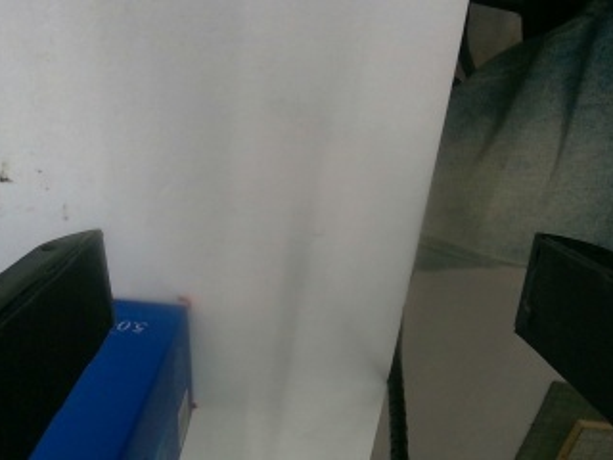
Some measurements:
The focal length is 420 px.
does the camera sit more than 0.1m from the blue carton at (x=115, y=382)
yes
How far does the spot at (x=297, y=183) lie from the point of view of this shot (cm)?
24.2cm
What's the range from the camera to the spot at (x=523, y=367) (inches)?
45.2in
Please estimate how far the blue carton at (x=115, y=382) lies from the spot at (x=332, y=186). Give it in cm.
15.9cm
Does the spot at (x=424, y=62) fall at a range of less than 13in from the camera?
yes
